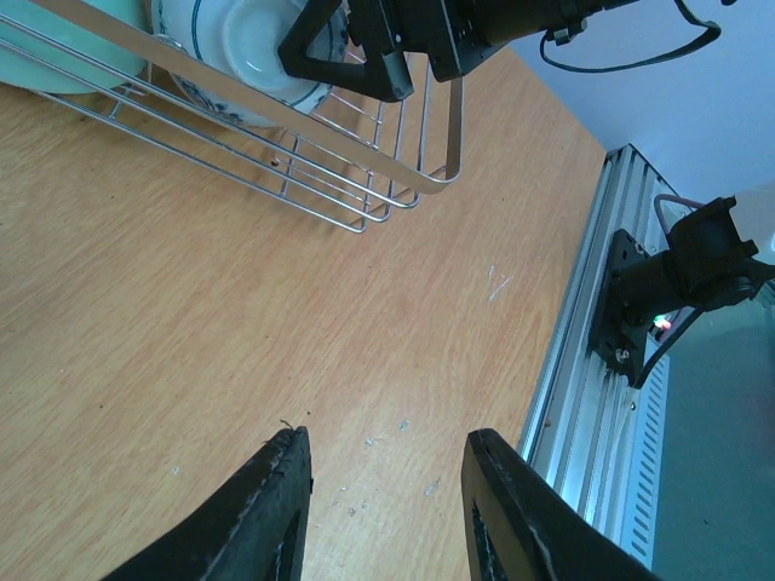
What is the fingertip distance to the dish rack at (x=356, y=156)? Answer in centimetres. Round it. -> 20
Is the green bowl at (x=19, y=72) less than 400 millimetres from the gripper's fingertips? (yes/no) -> yes
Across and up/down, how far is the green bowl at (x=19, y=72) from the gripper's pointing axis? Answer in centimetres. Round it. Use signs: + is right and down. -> -20, -7
